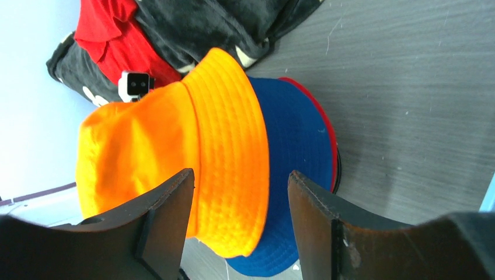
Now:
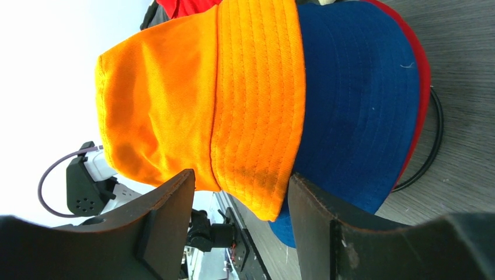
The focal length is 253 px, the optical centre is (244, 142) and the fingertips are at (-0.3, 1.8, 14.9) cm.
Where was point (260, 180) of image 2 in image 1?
[242, 224]
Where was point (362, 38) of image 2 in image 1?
[290, 110]
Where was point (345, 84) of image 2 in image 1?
[285, 144]
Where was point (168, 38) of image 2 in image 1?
[152, 114]
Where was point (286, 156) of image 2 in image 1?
[261, 204]
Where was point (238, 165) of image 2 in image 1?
[223, 215]
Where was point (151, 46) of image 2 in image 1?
[139, 122]
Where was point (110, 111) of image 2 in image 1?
[100, 178]
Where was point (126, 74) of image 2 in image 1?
[119, 148]
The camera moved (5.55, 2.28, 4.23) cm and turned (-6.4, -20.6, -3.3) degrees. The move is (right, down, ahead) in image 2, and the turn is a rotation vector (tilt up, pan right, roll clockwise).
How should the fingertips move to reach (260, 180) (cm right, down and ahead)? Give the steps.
In image 1: (242, 224)
Lens distortion: small
Without the rotation = (242, 224) rotated by (6.4, 20.6, 3.3) degrees = (331, 200)
Shift in x = 331 - 260 = 71 px
Pixels from centre = 331 - 244 = 87 px
Depth = (focal length × move right - pixels from centre × move ahead) / shift = (253 × 5.55 - 87 × 4.23) / 71 = (1404.15 - 368.01) / 71 = 1036.14 / 71 = 14.6 cm
Right of the camera = (x - centre x) × depth / focal length = (260 - 244) × 14.6 / 253 = 0.9 cm
Down from the camera = (y - centre y) × depth / focal length = (180 - 142) × 14.6 / 253 = 2.2 cm
Offset = (right, down, depth) - fingertips = (0.9, 2.2, 14.6) - (-0.3, 1.8, 14.9) = (1.2, 0.4, -0.3) cm
If I closed now, would that point be between the fingertips? yes
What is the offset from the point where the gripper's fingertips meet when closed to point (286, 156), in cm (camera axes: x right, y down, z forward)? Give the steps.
In image 1: (261, 204)
Lens distortion: small
Without the rotation = (261, 204) rotated by (6.4, 20.6, 3.3) degrees = (354, 182)
Shift in x = 354 - 286 = 68 px
Pixels from centre = 354 - 244 = 110 px
Depth = (focal length × move right - pixels from centre × move ahead) / shift = (253 × 5.55 - 110 × 4.23) / 68 = (1404.15 - 465.3) / 68 = 938.85 / 68 = 13.8 cm
Right of the camera = (x - centre x) × depth / focal length = (286 - 244) × 13.8 / 253 = 2.3 cm
Down from the camera = (y - centre y) × depth / focal length = (156 - 142) × 13.8 / 253 = 0.8 cm
Offset = (right, down, depth) - fingertips = (2.3, 0.8, 13.8) - (-0.3, 1.8, 14.9) = (2.6, -1.0, -1.1) cm
If I closed now, would that point be between the fingertips? maybe
